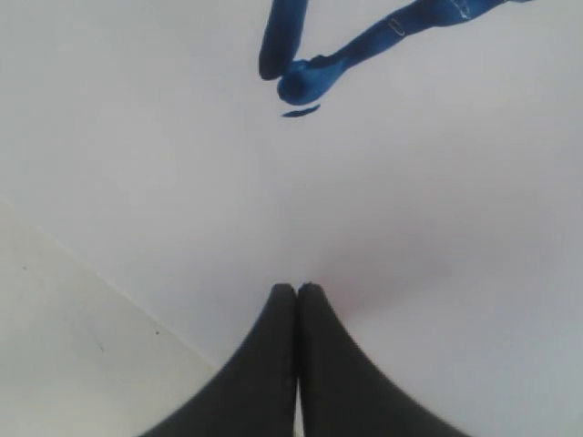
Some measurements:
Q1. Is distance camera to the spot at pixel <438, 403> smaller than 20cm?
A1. yes

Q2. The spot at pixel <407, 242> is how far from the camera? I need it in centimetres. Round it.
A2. 14cm

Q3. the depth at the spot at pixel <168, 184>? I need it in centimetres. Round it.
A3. 12cm

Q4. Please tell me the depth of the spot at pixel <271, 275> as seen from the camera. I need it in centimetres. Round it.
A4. 13cm

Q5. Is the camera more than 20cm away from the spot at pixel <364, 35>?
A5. no

